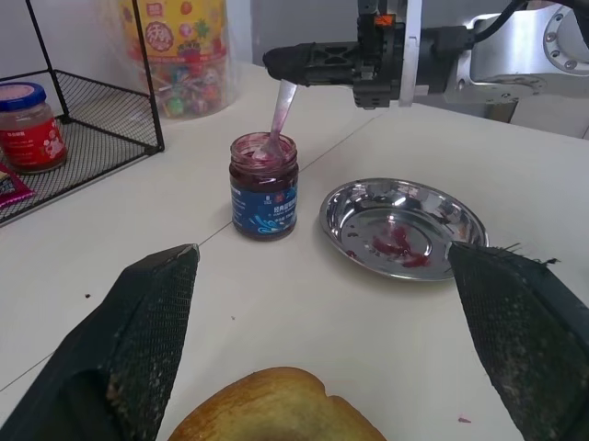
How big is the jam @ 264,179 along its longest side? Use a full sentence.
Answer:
In real life, the jam @ 264,179 is about 9.2 centimetres long.
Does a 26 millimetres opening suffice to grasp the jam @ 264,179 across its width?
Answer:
no
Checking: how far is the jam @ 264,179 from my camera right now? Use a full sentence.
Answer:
In this image, the depth of the jam @ 264,179 is roughly 28.8 centimetres.
